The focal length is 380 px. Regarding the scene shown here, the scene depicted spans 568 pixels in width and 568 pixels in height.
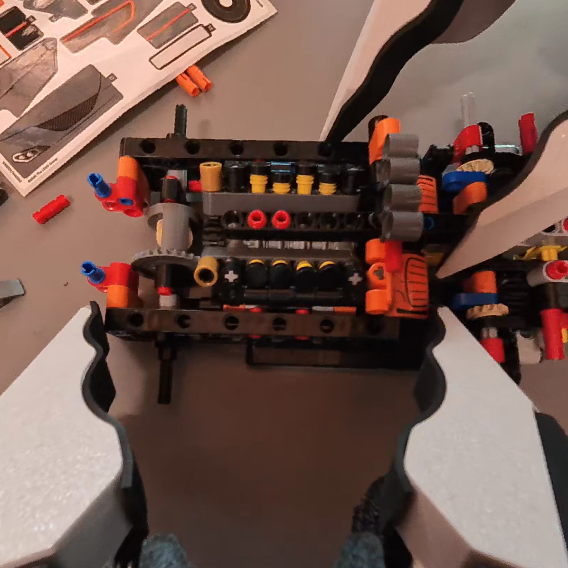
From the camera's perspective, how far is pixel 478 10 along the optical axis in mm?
145

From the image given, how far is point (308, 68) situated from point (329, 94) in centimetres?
1.7

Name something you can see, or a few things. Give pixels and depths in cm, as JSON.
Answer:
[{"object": "grey counter", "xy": [303, 70], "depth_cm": 20.0}, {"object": "red pin", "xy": [50, 209], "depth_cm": 16.1}, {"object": "sticker sheet", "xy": [46, 10], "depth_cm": 19.5}, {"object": "lego chassis", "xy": [268, 237], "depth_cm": 14.0}]

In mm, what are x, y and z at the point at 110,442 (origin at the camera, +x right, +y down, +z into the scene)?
(-34, 32, 70)

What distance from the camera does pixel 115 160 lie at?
17.6 cm

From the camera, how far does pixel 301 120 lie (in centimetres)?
18.9

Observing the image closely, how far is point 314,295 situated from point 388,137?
1.97 inches

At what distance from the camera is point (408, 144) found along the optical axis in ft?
0.38

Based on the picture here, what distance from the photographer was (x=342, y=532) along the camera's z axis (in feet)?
0.41

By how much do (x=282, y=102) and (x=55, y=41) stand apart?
108 mm

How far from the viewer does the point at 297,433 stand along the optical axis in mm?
138

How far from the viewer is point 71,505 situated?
5.8 centimetres

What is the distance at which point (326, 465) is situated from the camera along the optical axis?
5.28 inches

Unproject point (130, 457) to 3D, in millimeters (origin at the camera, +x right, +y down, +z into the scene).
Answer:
(-29, 34, 68)
